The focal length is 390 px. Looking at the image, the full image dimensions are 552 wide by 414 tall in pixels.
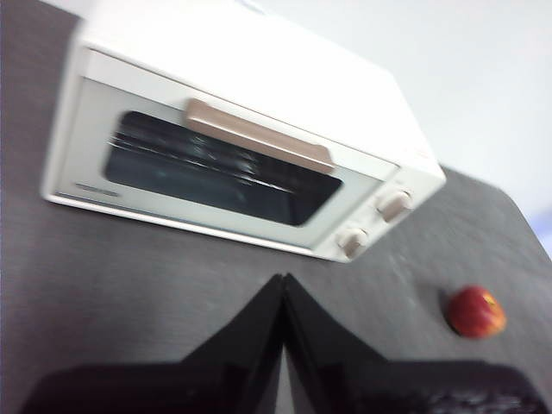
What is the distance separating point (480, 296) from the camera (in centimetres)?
58.2

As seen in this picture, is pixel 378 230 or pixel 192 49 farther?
pixel 378 230

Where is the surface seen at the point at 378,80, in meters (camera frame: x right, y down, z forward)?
(0.122, -0.162, 0.500)

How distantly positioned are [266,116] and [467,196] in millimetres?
778

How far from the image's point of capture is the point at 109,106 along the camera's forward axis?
299 mm

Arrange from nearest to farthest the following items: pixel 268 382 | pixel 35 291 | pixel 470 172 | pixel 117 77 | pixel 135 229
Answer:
pixel 268 382 → pixel 117 77 → pixel 35 291 → pixel 135 229 → pixel 470 172

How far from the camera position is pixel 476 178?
102.7cm

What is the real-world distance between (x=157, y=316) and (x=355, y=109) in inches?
11.42

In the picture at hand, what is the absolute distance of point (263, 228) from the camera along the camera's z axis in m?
0.456

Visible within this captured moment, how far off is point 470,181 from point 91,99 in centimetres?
95.8

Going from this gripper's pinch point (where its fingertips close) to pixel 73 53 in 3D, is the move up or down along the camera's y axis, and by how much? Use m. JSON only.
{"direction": "up", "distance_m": 0.133}

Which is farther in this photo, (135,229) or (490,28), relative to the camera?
(490,28)

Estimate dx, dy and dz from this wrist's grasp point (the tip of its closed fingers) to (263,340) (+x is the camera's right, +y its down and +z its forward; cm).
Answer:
(-0.5, 0.0, -3.5)

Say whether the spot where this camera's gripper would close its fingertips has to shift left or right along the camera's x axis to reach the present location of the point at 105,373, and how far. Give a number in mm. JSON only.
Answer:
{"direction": "left", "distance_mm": 26}

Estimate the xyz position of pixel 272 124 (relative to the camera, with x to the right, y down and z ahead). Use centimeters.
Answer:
(-0.9, -7.0, 32.8)

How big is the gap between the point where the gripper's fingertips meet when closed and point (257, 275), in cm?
36.1

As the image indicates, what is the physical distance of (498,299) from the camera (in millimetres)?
722

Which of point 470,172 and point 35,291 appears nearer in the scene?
point 35,291

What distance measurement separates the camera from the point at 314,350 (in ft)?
0.270

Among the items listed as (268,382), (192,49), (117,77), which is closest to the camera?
(268,382)

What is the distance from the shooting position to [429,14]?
68.6 cm

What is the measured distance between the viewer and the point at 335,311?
506mm

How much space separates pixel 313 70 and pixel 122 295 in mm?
301

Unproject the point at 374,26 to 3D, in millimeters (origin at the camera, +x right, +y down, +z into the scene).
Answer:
(161, -318, 690)

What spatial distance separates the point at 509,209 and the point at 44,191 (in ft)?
3.451

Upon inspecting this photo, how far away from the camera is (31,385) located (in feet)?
0.991

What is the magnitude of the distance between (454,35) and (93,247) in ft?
2.293
